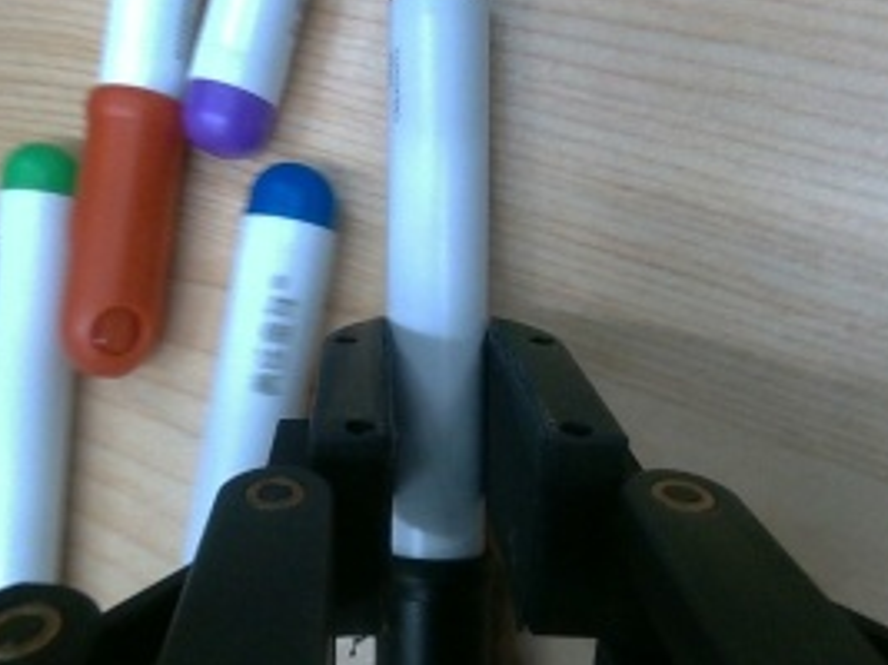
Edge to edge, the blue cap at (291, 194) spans 13mm.
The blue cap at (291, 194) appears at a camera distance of 111mm.
